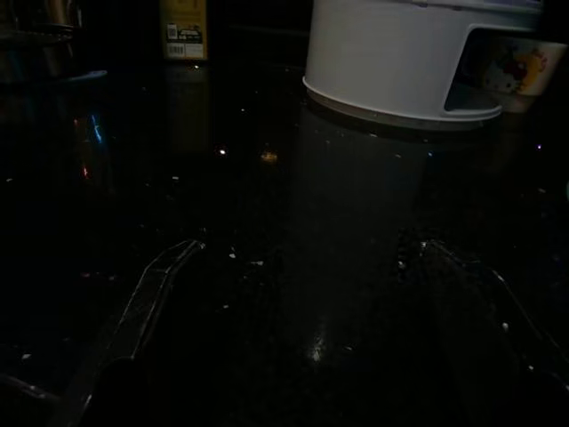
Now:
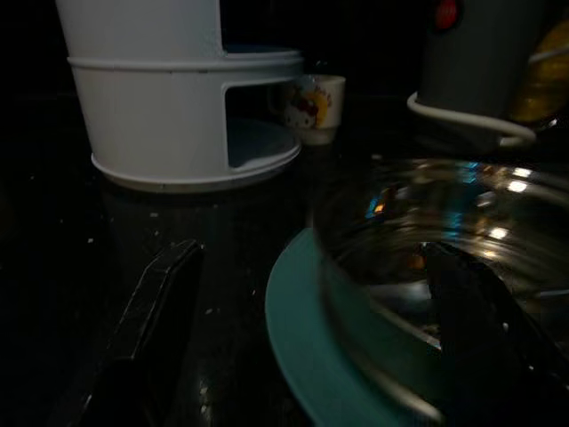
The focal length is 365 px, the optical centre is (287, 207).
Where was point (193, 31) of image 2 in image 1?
out of view
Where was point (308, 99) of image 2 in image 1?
[518, 61]
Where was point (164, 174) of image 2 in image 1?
[381, 104]
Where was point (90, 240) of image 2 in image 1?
[324, 142]
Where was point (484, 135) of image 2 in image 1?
out of view
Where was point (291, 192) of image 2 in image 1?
[495, 146]
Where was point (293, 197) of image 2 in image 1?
[500, 150]
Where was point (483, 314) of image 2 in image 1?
on the gripper
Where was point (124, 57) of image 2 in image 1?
out of view
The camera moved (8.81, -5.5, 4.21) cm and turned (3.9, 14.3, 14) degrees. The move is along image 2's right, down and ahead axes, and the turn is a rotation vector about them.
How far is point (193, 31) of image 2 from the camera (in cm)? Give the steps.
Same point in image 1: out of view, so can't triangulate
Depth by eye ≈ 28.2 cm
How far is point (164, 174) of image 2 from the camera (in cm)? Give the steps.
Same point in image 1: (381, 104)
Lens distortion: small
Corrected for the turn = (381, 104) rotated by (-3.9, -14.3, -14) degrees = (265, 124)
Shift in x = 265 - 164 = 101 px
Pixels from centre = 265 - 287 = -22 px
Depth = (focal length · move right - pixels from centre · move ahead) / shift = (365 · 8.81 - (-22) · 4.21) / 101 = (3215.65 - (-92.62)) / 101 = 3308.27 / 101 = 32.8 cm
